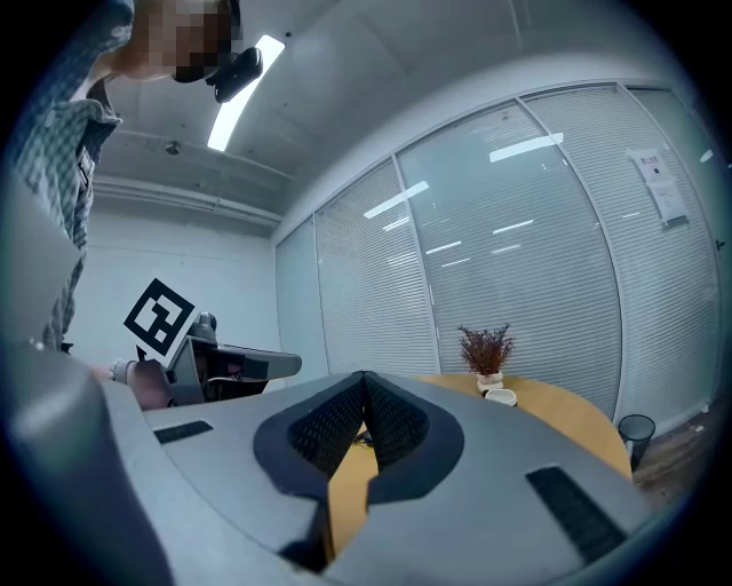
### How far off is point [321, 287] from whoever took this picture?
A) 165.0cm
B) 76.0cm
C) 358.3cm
A) 165.0cm

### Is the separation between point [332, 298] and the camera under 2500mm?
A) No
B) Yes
B) Yes

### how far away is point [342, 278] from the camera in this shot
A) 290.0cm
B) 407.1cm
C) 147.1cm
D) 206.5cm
C) 147.1cm

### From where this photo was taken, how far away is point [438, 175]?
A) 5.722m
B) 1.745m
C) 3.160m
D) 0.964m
D) 0.964m

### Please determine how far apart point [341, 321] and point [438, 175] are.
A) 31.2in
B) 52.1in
B) 52.1in

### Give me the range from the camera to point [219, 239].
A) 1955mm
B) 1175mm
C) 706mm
A) 1955mm

